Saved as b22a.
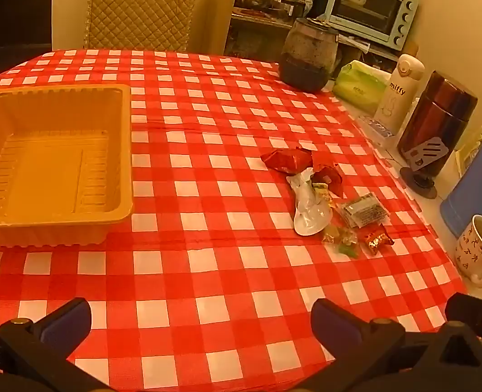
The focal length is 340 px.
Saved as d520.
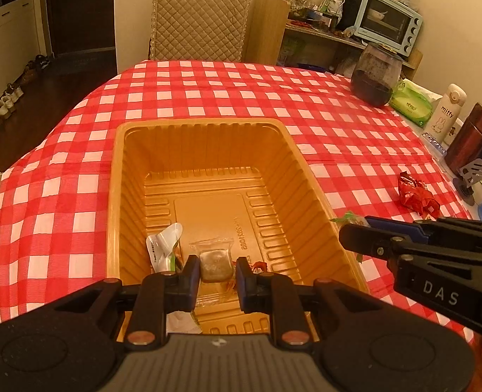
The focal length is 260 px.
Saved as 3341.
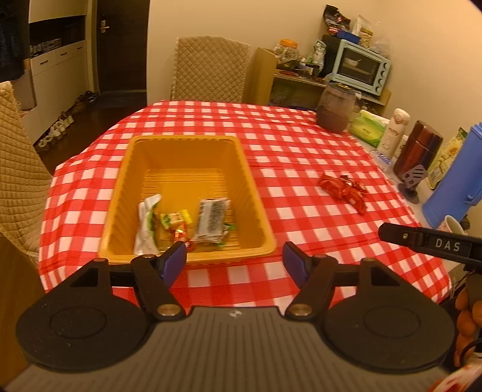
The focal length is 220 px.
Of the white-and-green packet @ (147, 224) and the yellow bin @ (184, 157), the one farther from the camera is the yellow bin.
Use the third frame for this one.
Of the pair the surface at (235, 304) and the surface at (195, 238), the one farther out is the surface at (195, 238).
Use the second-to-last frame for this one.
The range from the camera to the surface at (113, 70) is 2.05 m.
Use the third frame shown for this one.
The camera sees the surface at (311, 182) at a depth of 0.48 m.
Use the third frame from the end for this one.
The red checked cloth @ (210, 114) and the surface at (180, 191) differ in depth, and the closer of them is the surface at (180, 191).
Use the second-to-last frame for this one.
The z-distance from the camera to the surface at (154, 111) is 0.42 m.
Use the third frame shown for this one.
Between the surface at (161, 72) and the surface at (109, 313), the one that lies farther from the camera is the surface at (161, 72).
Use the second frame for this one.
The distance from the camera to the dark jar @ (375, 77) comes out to 0.57 m.
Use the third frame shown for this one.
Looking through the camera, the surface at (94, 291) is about 0.06 m away.
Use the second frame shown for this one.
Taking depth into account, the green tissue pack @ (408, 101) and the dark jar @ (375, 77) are 0.17 m apart.
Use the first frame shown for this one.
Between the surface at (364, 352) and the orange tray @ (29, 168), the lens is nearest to the surface at (364, 352).
